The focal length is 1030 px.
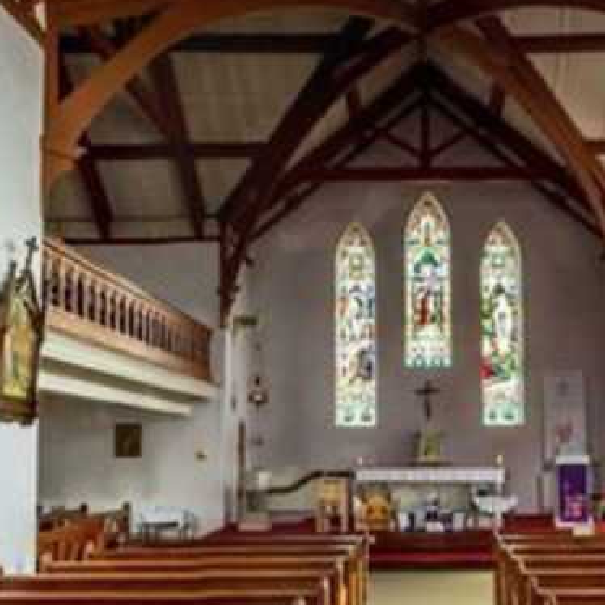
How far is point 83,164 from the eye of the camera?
43.3ft

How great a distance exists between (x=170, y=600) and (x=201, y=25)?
5.08 m

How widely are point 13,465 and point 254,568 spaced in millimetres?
1675

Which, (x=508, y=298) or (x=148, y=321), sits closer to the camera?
(x=148, y=321)

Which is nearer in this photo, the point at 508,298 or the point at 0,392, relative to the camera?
the point at 0,392

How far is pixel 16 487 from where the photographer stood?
6.69 metres

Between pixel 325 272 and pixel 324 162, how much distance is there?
1.89 m

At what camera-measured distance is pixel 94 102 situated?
7916 millimetres

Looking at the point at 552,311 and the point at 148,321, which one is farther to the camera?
the point at 552,311

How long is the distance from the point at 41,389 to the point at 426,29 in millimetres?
4838

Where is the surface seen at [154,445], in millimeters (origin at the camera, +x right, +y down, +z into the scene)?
(-1950, 1918, 13866)

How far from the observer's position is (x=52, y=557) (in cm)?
889

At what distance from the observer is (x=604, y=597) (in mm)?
4550

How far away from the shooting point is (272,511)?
15.1m

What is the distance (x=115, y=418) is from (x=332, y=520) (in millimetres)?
3449

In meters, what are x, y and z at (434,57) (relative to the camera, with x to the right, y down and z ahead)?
(1.77, -3.24, 13.91)

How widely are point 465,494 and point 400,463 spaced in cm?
197

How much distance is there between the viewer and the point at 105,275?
30.4 feet

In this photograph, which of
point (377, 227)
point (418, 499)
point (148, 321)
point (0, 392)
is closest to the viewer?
point (0, 392)

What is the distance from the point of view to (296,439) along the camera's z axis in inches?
621

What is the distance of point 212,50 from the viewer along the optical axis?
1150 cm

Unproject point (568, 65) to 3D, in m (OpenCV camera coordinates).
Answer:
(2.93, -2.59, 11.29)

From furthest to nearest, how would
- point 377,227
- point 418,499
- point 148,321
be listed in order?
point 377,227 → point 418,499 → point 148,321
